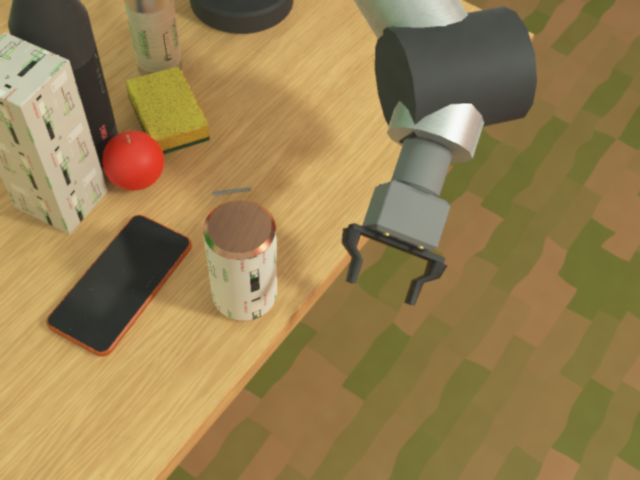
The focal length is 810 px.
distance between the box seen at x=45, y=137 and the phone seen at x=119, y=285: 0.166 m
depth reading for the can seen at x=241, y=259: 0.714 m
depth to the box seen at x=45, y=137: 0.751 m
